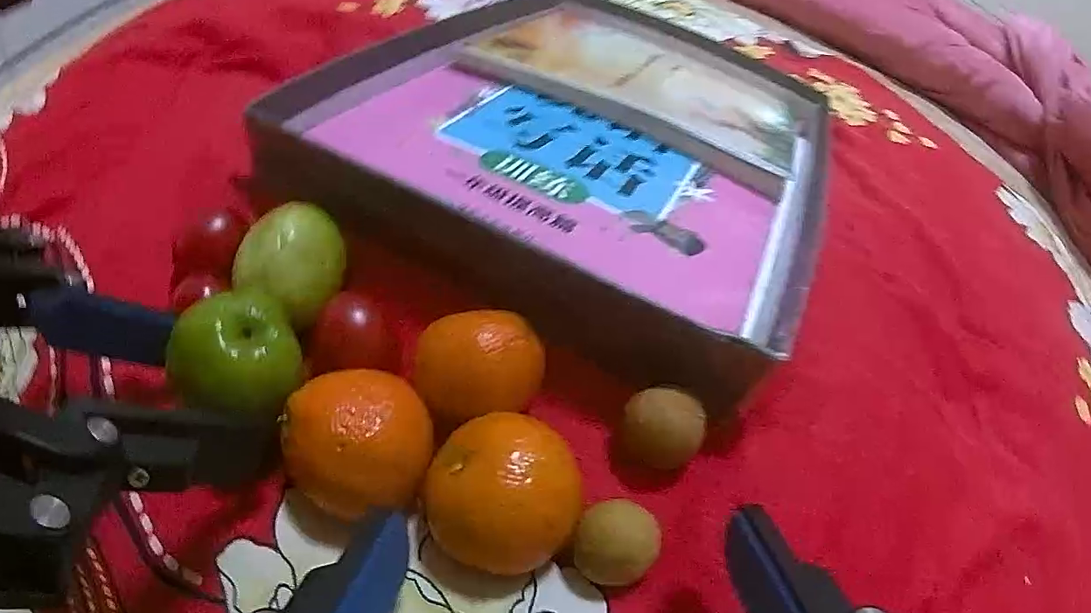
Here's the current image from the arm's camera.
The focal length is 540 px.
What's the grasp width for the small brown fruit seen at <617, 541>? About 2.2 cm, judging by the image.
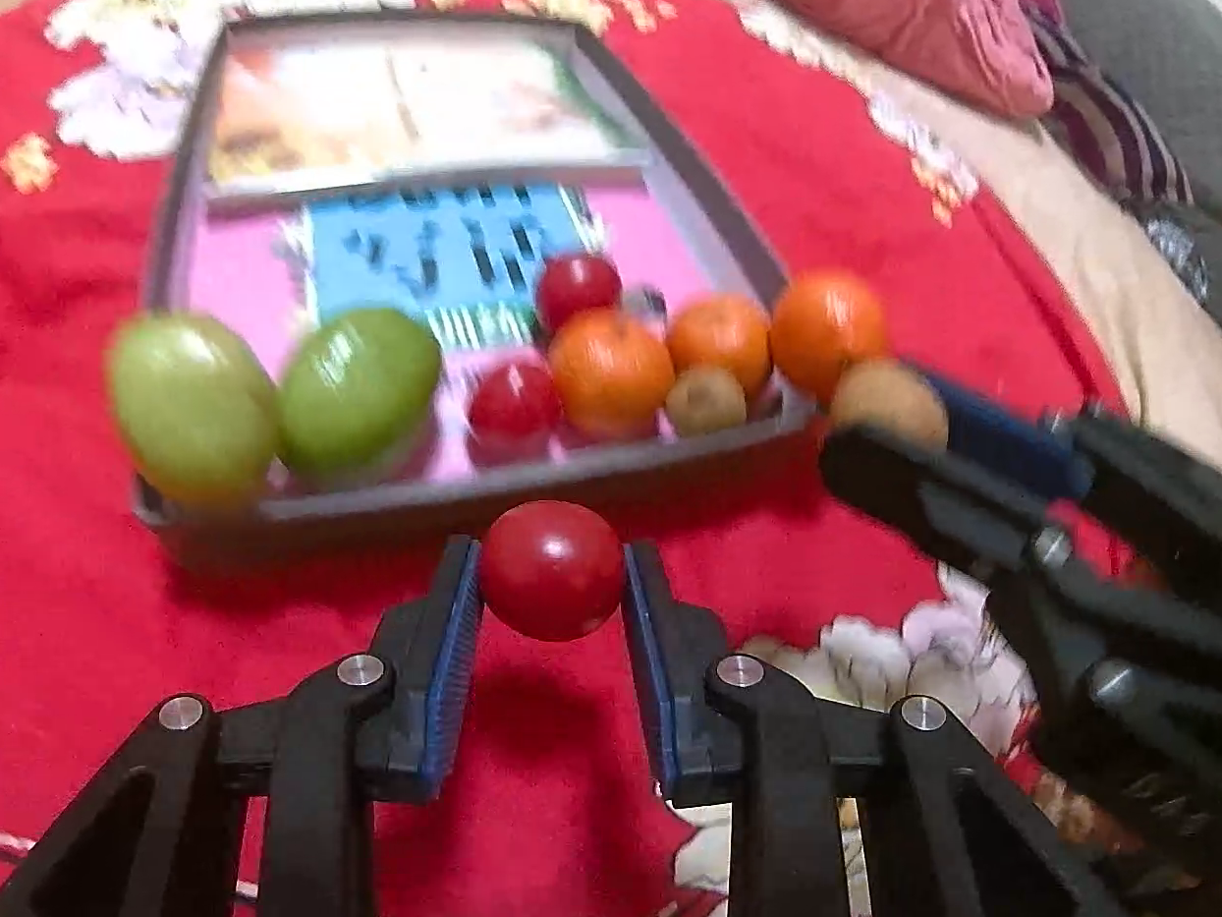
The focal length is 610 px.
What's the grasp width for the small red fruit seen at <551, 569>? About 2.7 cm, judging by the image.
